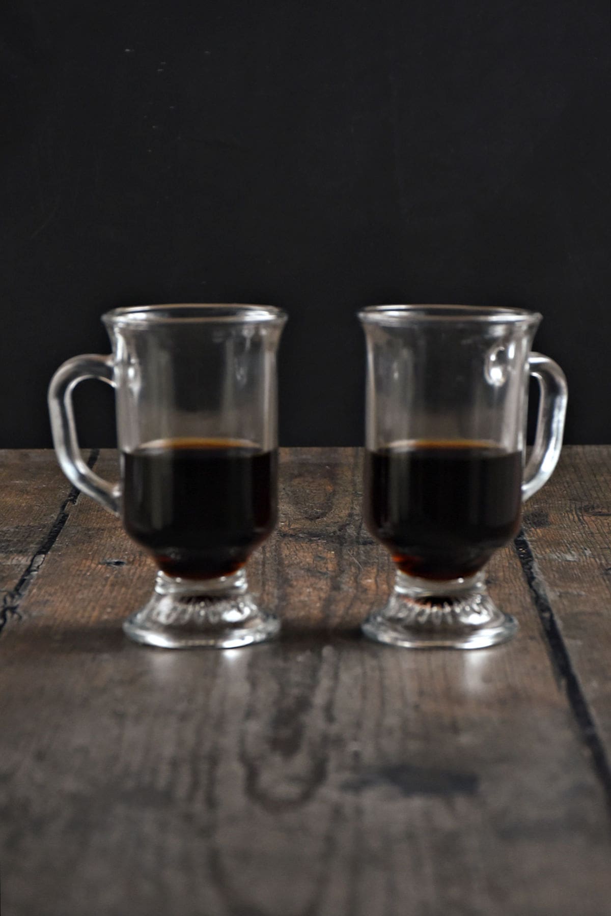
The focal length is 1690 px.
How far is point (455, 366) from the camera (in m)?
0.705
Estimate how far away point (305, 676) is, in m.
0.674
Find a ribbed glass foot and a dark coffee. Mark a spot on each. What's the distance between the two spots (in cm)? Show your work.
Ribbed glass foot: at (440, 616), depth ≈ 72.3 cm
Dark coffee: at (442, 505), depth ≈ 70.5 cm
Difference in the image plane ≈ 4.8 cm
Depth difference = 72.3 − 70.5 = 1.8 cm
Straight-line distance = √(difference in the image plane² + depth difference²) = √(4.8² + 1.8²) = 5.1 cm
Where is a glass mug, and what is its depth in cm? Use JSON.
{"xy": [186, 459], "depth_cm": 70.5}
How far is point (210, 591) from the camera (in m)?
0.730
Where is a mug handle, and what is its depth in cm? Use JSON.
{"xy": [68, 427], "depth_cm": 73.6}
